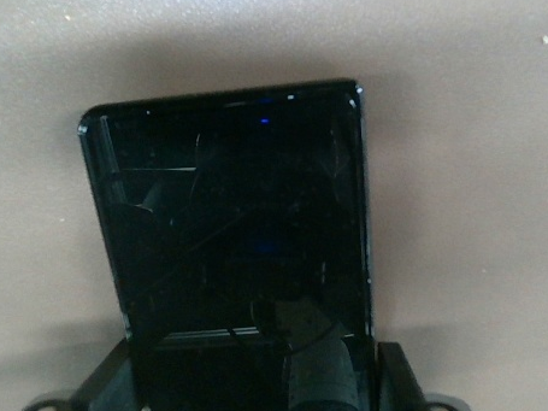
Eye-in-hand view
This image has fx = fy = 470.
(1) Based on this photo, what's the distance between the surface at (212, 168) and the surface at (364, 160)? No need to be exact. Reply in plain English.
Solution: The straight-line distance between the surface at (212, 168) and the surface at (364, 160) is 0.04 m.
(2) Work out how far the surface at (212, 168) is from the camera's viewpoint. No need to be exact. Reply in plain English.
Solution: The surface at (212, 168) is at a depth of 0.12 m.
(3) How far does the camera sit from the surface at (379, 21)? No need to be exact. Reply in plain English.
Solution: Relative to the camera, the surface at (379, 21) sits at a depth of 0.12 m.
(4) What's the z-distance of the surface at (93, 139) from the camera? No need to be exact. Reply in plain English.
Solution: The scene depth at the surface at (93, 139) is 0.11 m.
